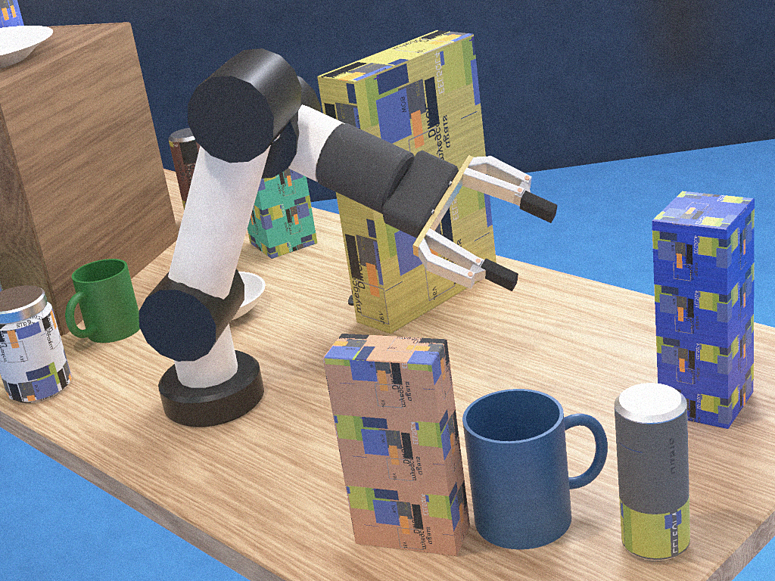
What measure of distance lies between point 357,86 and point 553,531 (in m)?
0.497

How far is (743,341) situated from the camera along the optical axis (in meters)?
1.057

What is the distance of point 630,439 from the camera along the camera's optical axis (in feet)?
2.845

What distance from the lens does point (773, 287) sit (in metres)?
2.863

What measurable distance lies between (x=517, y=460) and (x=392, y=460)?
3.86 inches

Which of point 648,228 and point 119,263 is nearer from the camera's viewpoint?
point 119,263

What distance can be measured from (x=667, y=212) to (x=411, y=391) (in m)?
0.298

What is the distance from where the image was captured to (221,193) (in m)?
1.078

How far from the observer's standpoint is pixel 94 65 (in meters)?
1.453

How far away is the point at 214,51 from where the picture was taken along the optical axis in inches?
141.01

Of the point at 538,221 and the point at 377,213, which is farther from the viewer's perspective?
the point at 538,221

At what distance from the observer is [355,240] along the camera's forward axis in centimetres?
128.6

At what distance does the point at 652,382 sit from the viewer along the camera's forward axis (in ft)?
3.763

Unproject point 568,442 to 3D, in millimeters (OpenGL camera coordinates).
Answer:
(165, -139, -1073)

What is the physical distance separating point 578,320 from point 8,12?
82.4 cm

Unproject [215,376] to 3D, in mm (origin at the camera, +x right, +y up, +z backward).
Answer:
(-173, -86, -1180)

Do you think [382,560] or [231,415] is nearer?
[382,560]
